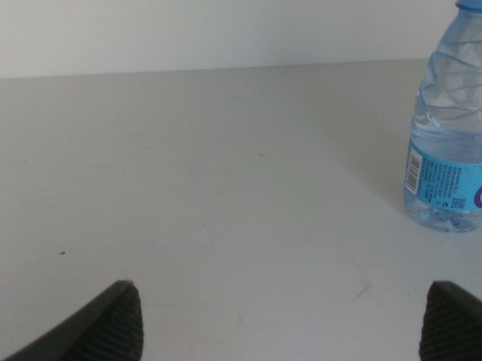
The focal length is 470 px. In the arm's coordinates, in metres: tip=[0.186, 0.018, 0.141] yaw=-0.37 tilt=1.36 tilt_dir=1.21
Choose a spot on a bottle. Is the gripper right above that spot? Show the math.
Bottle: at (468, 112)
Spot straight below the gripper: below the image
Offset right in the image ≈ 0.116 m
Offset up in the image ≈ 0.180 m
Image right, in the arm's axes = (cos(yaw), sin(yaw)) = (cos(-0.37), sin(-0.37)) = (0.932, -0.362)
Image up, in the arm's axes = (-sin(yaw), cos(yaw)) = (0.362, 0.932)
Move = offset right × image right + offset up × image up = 0.116 × (0.932, -0.362) + 0.180 × (0.362, 0.932) = (0.173, 0.126) m
New position = tip + move = (0.186, 0.018) + (0.173, 0.126) = (0.359, 0.144) m
Length of the move = √(0.173² + 0.126²) = 0.214 m
Lined up (within 0.02 m)? 0.214 ≥ 0.02, so no
